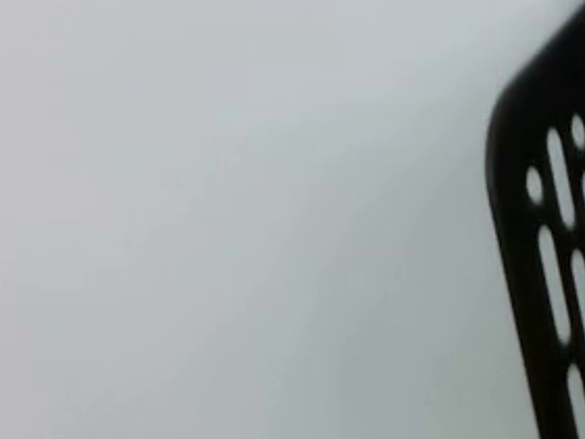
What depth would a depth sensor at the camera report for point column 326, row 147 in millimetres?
427 millimetres
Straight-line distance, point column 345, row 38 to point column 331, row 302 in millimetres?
109 millimetres
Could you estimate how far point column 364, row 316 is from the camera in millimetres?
463 millimetres
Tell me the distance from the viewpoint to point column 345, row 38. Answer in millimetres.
402 millimetres
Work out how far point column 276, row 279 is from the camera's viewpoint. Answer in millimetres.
475 millimetres
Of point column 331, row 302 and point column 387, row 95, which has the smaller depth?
point column 387, row 95
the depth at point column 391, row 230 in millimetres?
433 millimetres
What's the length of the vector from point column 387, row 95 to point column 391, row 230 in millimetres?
52 millimetres
